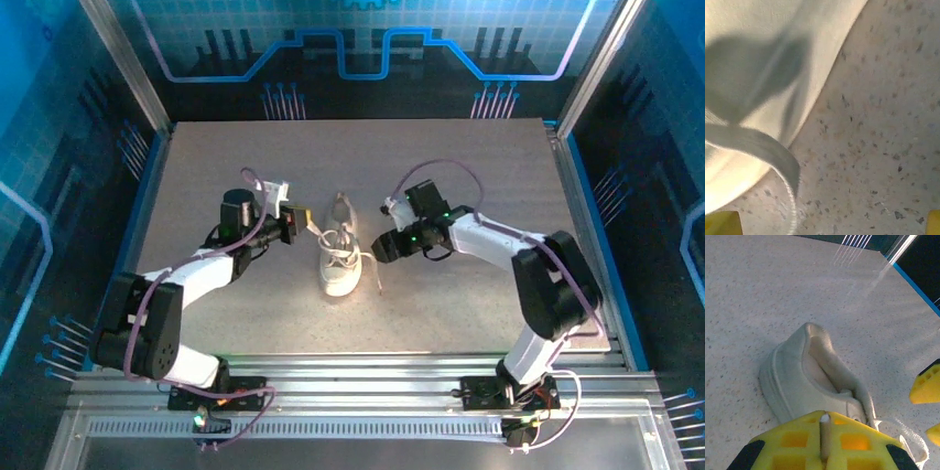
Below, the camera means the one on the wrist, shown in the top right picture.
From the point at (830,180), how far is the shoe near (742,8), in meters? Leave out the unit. 0.090
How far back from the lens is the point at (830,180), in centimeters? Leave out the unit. 15.4
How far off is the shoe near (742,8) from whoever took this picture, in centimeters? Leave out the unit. 11.0
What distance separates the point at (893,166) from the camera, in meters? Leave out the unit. 0.142
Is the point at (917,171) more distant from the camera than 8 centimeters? Yep
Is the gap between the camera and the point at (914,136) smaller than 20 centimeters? Yep
